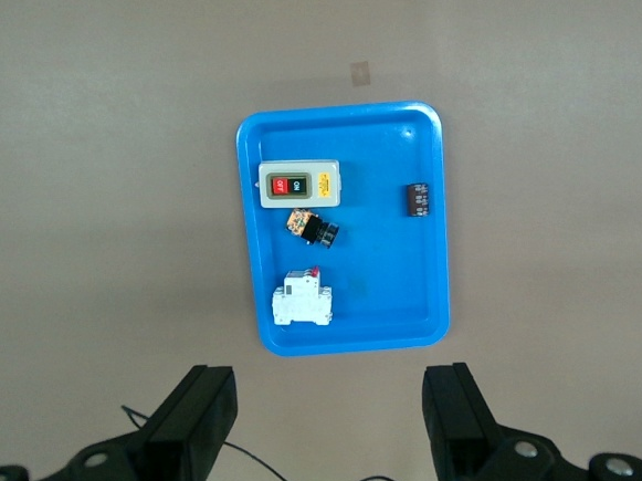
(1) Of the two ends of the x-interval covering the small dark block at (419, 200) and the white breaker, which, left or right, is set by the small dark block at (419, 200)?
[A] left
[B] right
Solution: B
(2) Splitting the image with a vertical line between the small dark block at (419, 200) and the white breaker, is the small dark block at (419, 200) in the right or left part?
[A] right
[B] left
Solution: A
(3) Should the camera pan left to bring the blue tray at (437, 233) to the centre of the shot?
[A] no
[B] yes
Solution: A
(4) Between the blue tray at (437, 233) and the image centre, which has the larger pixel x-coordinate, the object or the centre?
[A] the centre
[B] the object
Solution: B
